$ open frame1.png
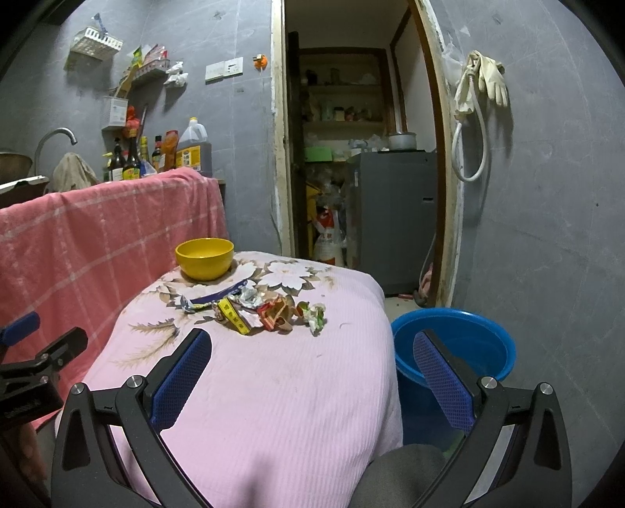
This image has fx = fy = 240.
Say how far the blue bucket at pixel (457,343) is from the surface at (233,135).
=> 39.0 inches
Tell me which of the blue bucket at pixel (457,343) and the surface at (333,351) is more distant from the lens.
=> the blue bucket at pixel (457,343)
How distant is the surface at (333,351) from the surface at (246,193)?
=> 29.3 inches
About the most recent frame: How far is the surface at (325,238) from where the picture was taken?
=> 70.6 inches
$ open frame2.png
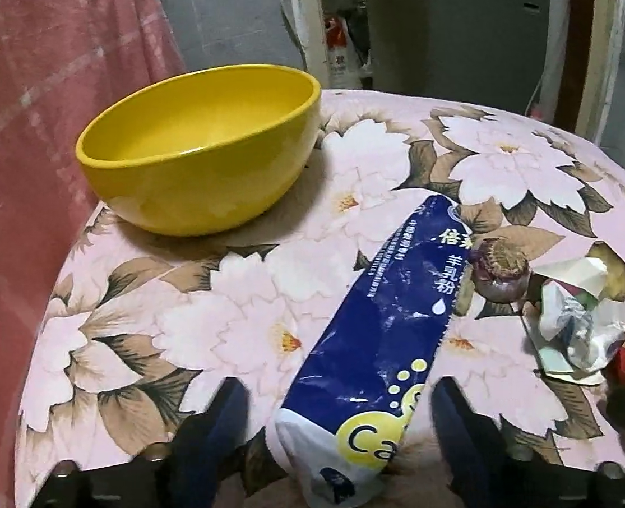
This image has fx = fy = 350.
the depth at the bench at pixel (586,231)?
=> 6.3 inches
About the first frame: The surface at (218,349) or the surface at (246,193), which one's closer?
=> the surface at (218,349)
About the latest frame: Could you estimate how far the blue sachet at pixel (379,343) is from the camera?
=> 4.7 inches
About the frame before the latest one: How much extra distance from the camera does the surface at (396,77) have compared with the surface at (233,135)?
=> 28.5 inches
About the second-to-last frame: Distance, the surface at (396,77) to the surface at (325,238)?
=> 61.7 inches
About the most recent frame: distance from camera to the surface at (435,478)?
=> 3.3 inches
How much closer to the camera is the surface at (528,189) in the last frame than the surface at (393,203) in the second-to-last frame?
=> 40.3 inches
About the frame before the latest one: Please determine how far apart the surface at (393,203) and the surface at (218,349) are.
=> 45.5 inches
